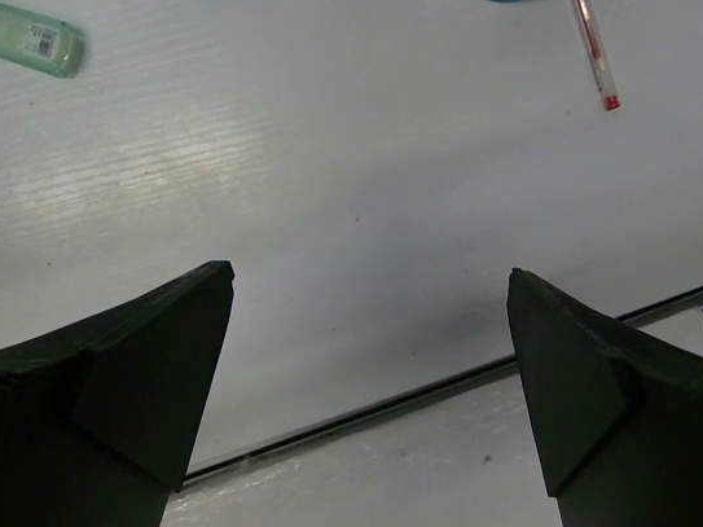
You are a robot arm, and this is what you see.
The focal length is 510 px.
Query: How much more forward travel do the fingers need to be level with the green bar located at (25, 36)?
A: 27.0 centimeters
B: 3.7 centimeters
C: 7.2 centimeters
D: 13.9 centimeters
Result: D
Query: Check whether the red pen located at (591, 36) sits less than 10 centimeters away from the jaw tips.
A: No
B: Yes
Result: A
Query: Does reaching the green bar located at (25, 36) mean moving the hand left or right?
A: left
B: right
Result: A
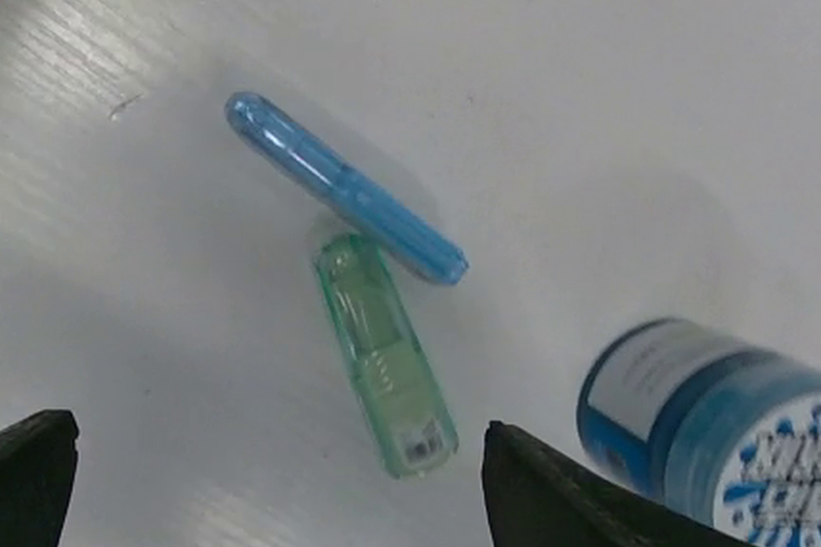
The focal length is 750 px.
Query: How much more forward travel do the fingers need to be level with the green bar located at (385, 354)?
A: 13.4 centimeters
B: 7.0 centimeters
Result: B
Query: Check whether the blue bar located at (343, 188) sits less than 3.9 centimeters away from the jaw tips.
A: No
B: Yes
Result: A
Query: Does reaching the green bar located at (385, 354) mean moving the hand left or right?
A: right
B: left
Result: A
